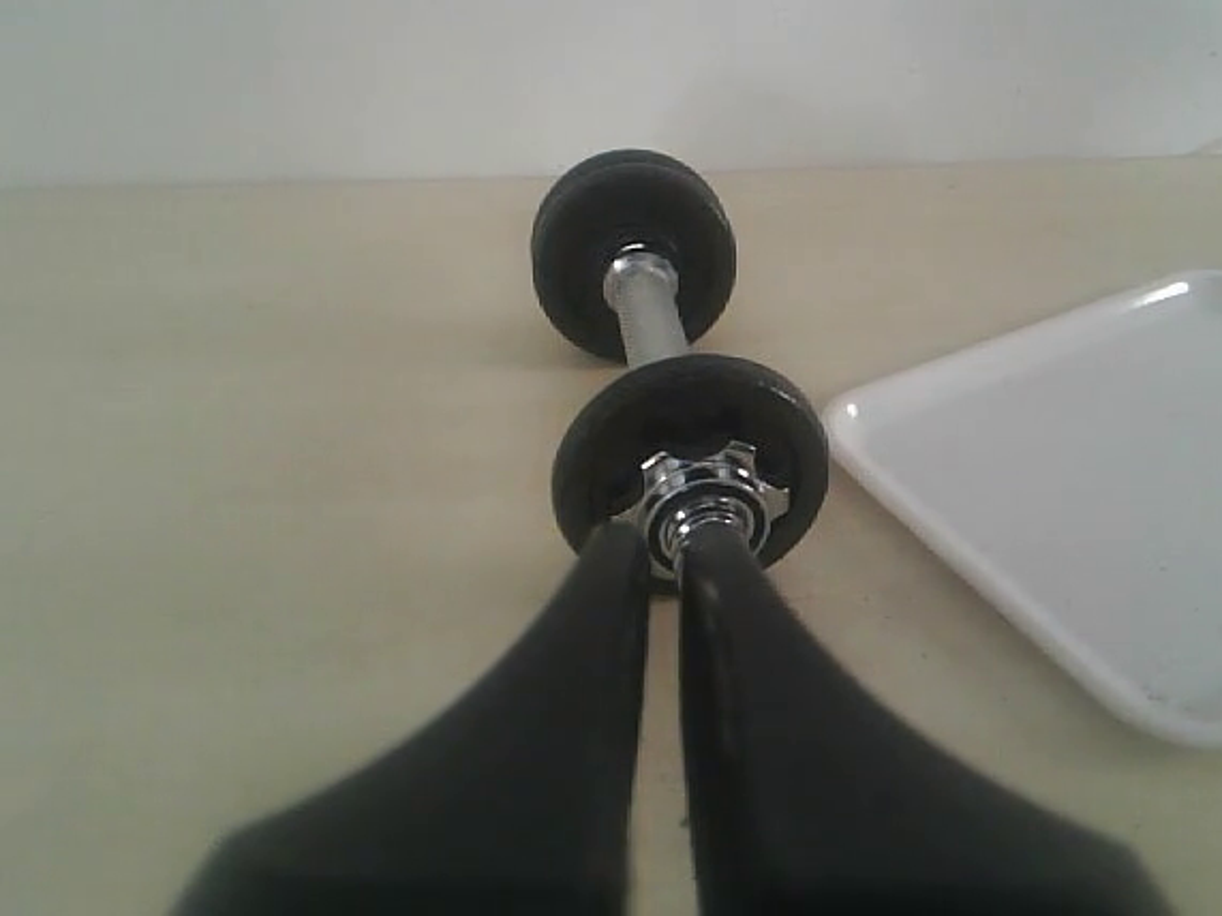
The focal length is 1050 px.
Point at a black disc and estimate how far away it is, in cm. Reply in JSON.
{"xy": [630, 197], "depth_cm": 45.9}
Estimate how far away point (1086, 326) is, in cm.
51.0
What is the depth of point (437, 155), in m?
0.67
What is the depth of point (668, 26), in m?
0.64
